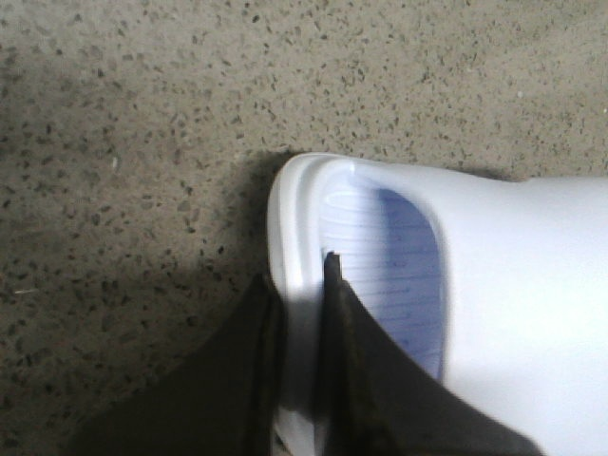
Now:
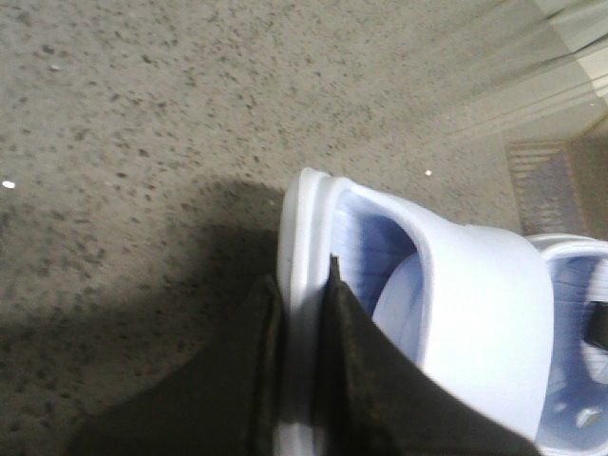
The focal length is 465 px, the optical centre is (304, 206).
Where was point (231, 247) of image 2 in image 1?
hidden
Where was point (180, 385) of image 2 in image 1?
on the gripper
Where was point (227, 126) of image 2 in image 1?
hidden
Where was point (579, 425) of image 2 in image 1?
out of view
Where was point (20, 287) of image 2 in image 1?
hidden
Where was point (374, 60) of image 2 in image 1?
[574, 49]
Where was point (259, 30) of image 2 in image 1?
[466, 69]
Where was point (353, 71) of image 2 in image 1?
[554, 74]
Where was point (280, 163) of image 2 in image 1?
hidden
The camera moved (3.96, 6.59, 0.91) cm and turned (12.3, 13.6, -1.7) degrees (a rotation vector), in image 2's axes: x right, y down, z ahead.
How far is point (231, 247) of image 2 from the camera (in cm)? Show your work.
Match in image 1: hidden, so can't triangulate
Depth ≈ 16.3 cm
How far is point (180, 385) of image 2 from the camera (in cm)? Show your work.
Match in image 1: it moves with the camera, so can't triangulate
Depth ≈ 6.9 cm
